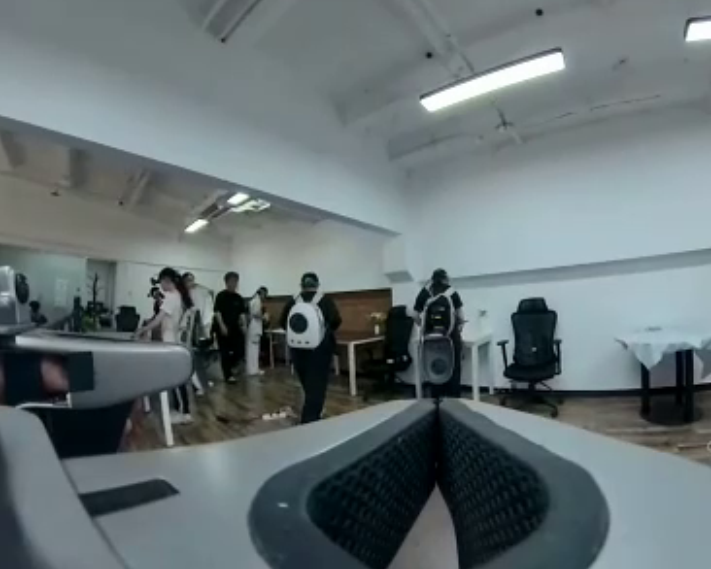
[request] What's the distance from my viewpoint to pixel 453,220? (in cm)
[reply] 373.2 cm
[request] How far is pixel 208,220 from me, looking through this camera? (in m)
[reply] 5.987 m
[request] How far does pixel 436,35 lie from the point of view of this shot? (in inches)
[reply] 79.7 in
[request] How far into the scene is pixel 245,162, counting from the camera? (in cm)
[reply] 252.7 cm
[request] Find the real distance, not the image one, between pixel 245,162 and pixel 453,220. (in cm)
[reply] 260.4 cm
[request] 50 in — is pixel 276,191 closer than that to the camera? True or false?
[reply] false
